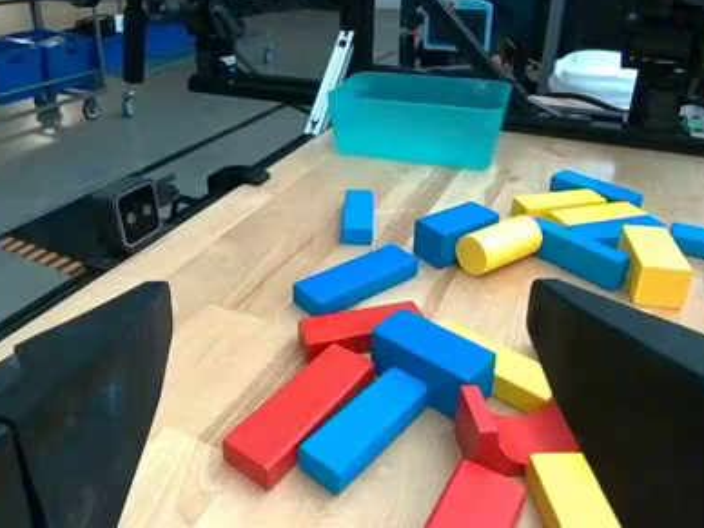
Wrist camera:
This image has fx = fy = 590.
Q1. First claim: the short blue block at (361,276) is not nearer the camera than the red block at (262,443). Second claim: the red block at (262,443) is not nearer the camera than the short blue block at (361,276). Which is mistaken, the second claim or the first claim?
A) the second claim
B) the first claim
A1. A

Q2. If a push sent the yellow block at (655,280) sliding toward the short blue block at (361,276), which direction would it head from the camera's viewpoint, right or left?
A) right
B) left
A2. B

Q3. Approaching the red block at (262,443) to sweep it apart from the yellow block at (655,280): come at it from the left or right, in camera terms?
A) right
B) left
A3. A

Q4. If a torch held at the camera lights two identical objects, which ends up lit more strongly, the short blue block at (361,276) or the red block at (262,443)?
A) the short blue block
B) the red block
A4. B

